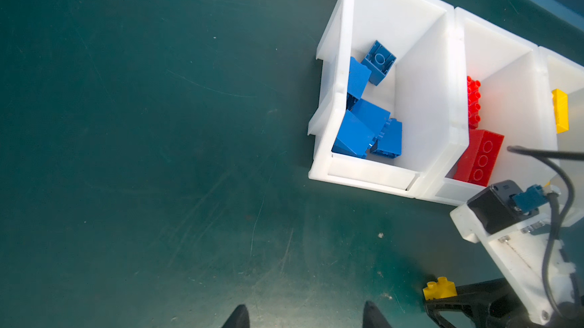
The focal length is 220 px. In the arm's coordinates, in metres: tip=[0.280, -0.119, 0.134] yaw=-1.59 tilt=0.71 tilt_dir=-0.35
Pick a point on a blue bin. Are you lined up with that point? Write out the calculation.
Blue bin: pixel (370, 9)
Where the gripper would land if lowered vertically: (267, 261)
Offset right in the picture ≈ 0.089 m
Offset up in the picture ≈ 0.231 m
Picture right, in the arm's axes = (cos(yaw), sin(yaw)) = (cos(-1.59), sin(-1.59)) = (-0.019, -1.000)
Picture up, in the arm's axes = (-sin(yaw), cos(yaw)) = (1.000, -0.019)
Move = offset right · picture right + offset up · picture up = 0.089 · (-0.019, -1.000) + 0.231 · (1.000, -0.019) = (0.229, -0.093) m
Target = tip + move = (0.280, -0.119) + (0.229, -0.093) = (0.509, -0.212) m
Distance to move = √(0.229² + (-0.093)²) = 0.247 m
Lined up (within 0.02 m)? 0.247 ≥ 0.02, so no
